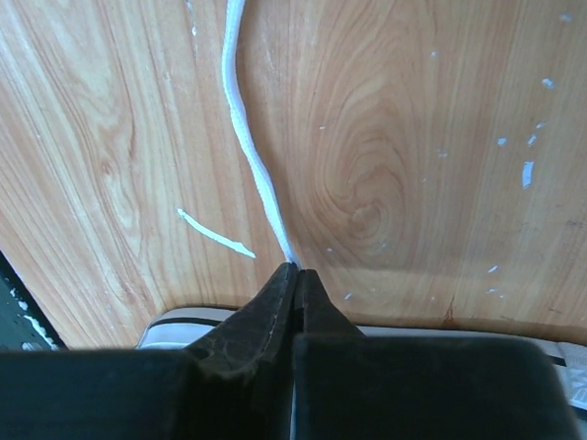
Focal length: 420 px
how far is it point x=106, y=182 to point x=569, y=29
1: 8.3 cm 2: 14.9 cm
2
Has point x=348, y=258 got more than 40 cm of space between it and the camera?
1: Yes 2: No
2
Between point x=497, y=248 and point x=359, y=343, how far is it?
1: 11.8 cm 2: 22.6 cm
1
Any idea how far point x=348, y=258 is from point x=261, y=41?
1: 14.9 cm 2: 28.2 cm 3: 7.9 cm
3
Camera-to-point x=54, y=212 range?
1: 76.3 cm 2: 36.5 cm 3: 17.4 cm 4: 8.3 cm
3
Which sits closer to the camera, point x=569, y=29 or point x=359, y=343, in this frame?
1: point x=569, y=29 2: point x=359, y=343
2
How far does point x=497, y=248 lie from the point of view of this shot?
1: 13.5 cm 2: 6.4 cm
1
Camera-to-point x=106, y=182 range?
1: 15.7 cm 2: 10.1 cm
1
